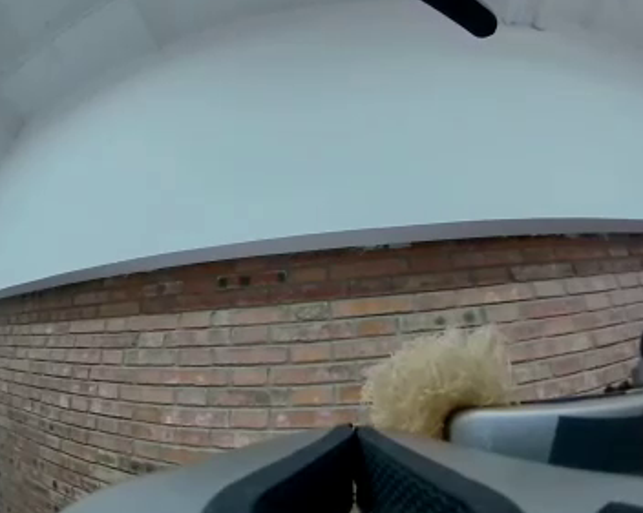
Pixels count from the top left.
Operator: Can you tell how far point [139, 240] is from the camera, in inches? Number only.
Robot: 32.9
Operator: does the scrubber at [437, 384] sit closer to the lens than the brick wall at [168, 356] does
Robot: yes
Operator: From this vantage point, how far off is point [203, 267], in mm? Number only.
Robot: 906
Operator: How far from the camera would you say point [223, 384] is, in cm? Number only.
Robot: 72.8
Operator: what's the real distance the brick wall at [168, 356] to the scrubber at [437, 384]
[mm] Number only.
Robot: 921
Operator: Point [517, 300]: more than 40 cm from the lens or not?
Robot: yes
